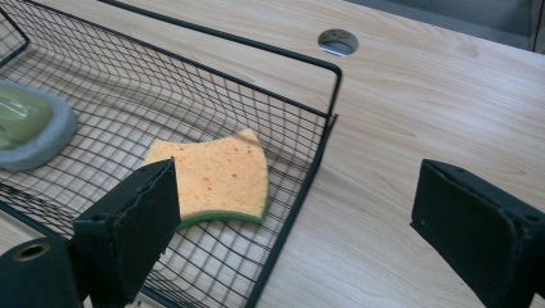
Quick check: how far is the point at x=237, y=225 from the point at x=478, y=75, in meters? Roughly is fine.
0.31 meters.
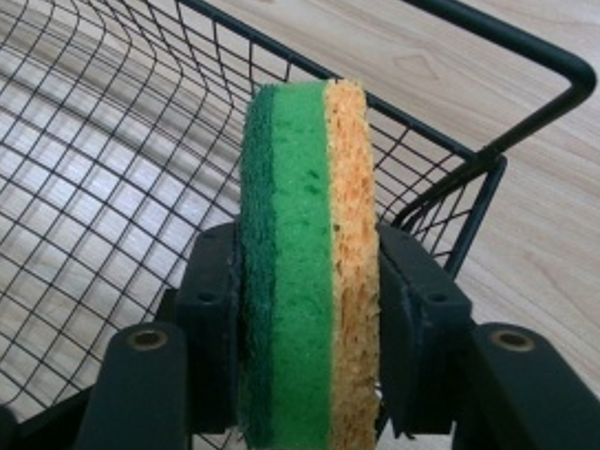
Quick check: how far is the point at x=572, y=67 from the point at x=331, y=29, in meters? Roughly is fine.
0.15 meters.
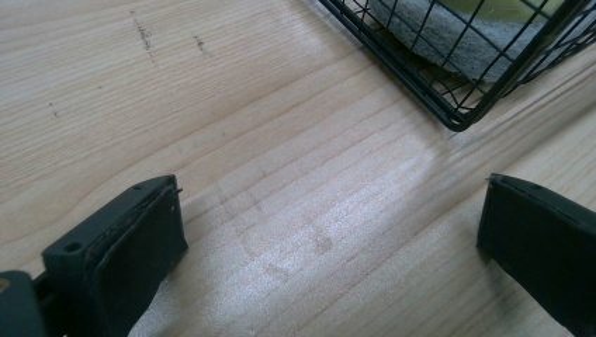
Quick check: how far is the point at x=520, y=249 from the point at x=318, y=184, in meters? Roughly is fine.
0.06 meters.
